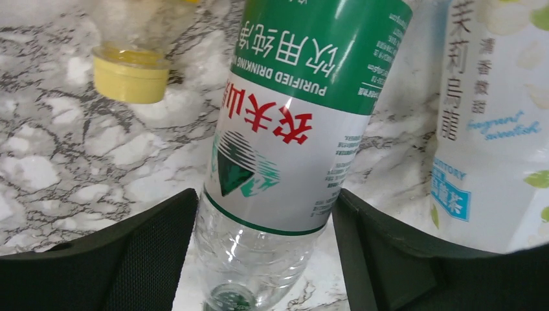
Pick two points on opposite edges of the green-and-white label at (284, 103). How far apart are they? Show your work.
Real size ≈ 5.4 cm
Edge pixels: (226, 89), (366, 124)
Size in the image = √((366 - 226)² + (124 - 89)²) = 144 px
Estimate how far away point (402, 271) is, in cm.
7.0
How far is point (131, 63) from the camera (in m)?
0.115
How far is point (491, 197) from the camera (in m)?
0.121
